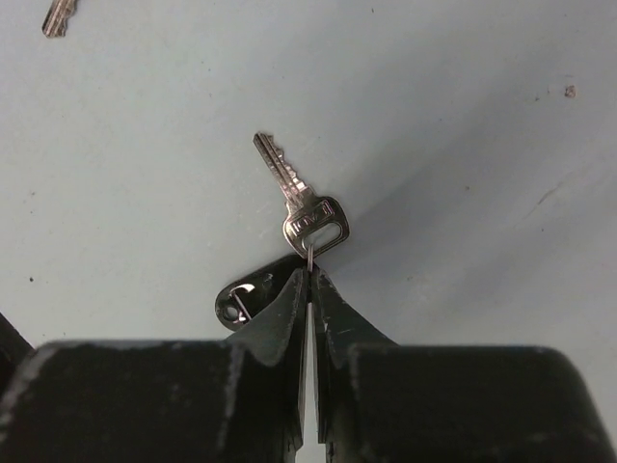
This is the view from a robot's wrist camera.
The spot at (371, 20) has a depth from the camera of 133mm.
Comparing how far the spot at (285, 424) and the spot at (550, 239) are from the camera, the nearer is the spot at (285, 424).
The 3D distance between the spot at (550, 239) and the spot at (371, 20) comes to 105mm.
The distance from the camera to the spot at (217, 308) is 161mm.
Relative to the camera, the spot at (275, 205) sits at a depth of 151mm.
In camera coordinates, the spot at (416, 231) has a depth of 147mm.
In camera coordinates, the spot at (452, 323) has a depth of 153mm.
